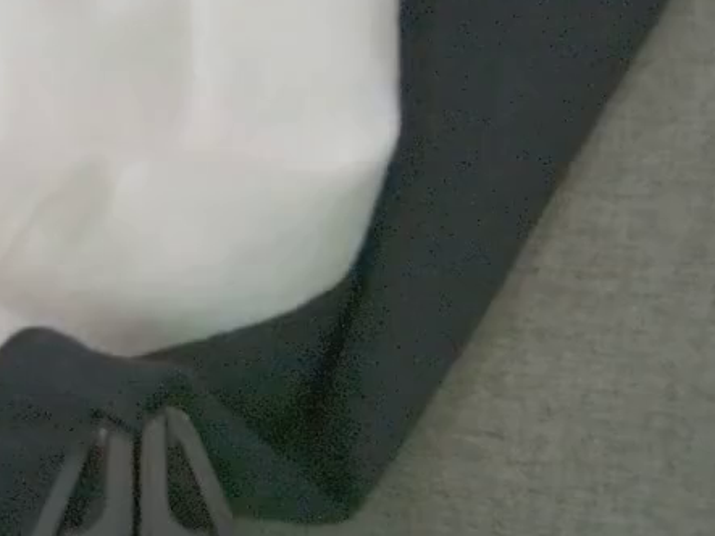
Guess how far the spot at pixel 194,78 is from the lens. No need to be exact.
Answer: ~13 centimeters
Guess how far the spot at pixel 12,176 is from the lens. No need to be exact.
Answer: ~13 centimeters
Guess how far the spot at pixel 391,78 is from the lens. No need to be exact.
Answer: ~12 centimeters
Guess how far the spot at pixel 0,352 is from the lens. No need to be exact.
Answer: ~11 centimeters
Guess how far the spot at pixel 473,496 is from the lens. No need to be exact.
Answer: ~13 centimeters
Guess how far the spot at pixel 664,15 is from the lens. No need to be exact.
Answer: ~13 centimeters
